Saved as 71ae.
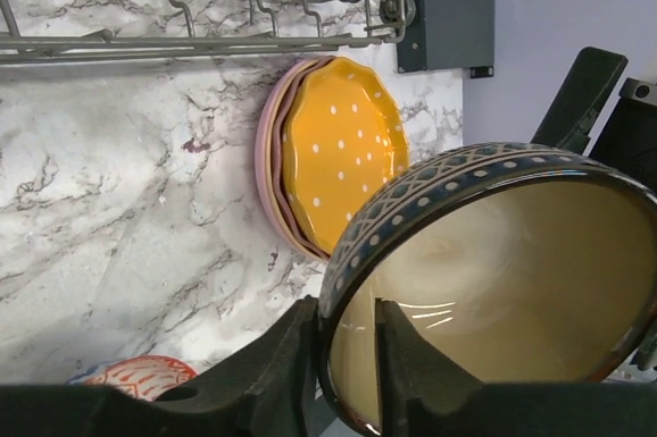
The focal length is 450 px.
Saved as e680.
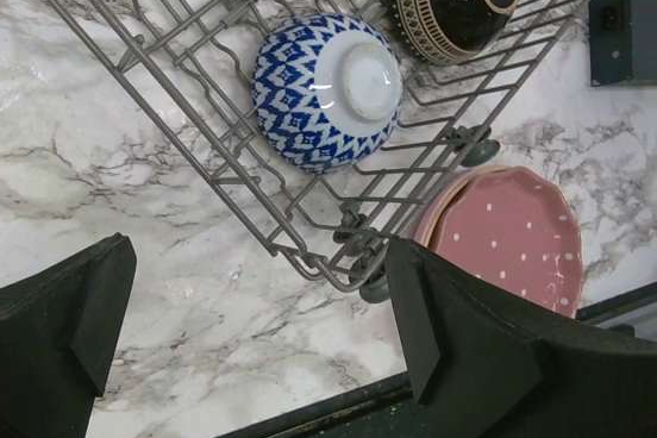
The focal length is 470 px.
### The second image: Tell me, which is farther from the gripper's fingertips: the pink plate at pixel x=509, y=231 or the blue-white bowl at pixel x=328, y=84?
the pink plate

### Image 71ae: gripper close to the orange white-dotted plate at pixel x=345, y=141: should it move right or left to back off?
right

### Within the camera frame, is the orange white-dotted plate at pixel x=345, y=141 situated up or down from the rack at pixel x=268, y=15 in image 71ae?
down

